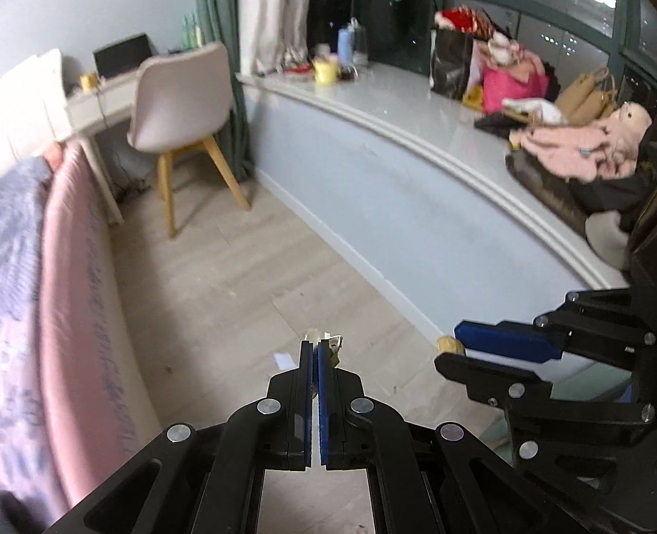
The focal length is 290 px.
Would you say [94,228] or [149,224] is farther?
[149,224]

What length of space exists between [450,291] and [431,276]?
7.2cm

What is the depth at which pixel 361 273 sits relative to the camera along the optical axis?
1092mm

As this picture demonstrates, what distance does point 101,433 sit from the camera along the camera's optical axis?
0.338m

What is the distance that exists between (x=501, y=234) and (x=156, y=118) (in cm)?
106.8

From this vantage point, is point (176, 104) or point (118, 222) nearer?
point (176, 104)

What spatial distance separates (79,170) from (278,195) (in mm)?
980

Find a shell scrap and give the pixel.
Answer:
(334, 348)

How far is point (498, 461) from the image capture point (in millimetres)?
53

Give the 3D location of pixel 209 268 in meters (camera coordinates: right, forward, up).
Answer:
(-0.469, 1.079, -0.005)

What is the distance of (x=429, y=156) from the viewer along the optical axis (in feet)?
1.889

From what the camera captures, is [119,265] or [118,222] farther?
[118,222]

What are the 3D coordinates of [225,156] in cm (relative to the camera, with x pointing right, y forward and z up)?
(-49.5, 128.8, 54.6)

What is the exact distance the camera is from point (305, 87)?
0.827 metres

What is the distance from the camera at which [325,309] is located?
3.245ft

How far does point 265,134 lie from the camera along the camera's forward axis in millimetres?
1146

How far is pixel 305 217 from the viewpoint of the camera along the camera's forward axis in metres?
1.240

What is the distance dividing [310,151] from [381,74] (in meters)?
0.498
